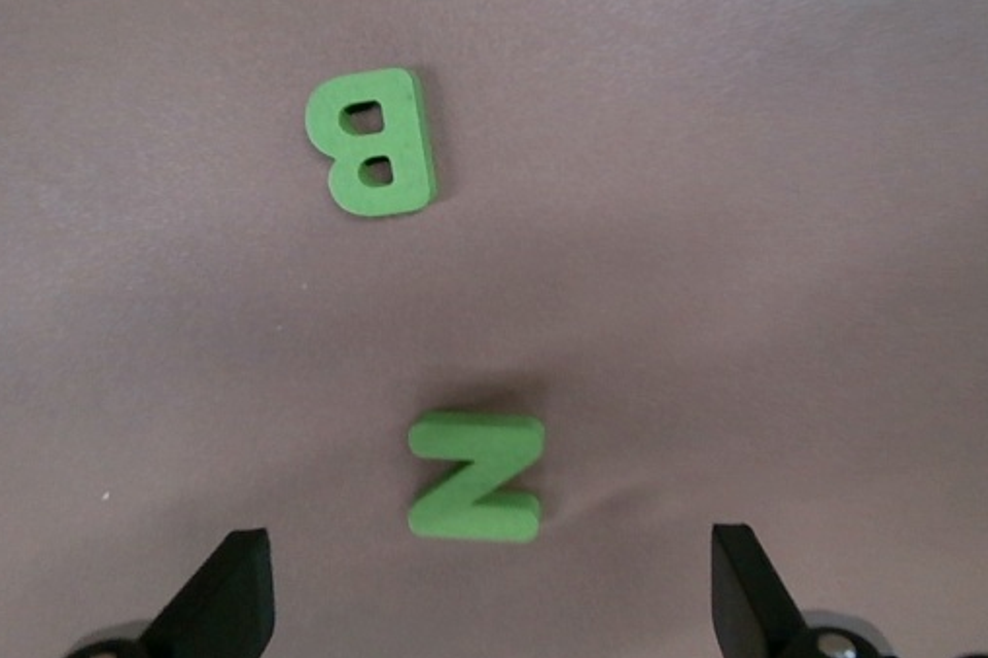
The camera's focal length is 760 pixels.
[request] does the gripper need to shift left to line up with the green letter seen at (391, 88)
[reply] yep
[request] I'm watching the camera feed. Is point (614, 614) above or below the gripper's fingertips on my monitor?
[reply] Point (614, 614) appears below the gripper's fingertips in the image.
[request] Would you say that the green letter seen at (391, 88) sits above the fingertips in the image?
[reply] Yep.
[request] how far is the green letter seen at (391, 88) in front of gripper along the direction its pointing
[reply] The gripper's remaining advance to be level with the green letter seen at (391, 88) is 8 millimeters.
